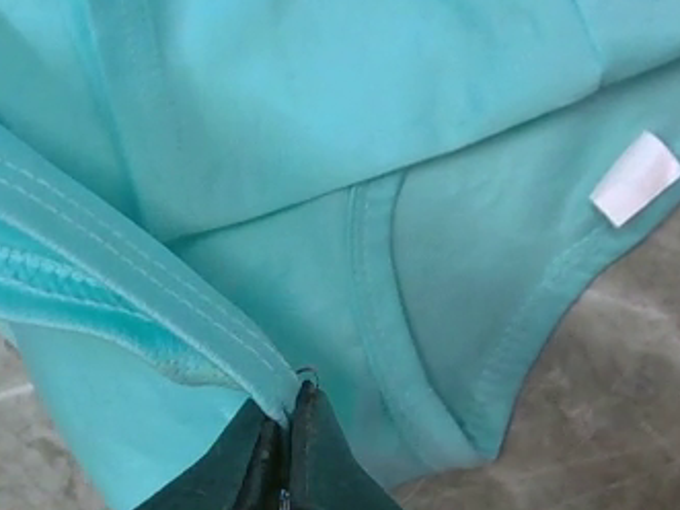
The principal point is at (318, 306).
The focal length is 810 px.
- What would the coordinates of the small white neck label be in the camera's reference frame (x right, y down, z forward), in inches?
= 3.6, -1.5, 8.9
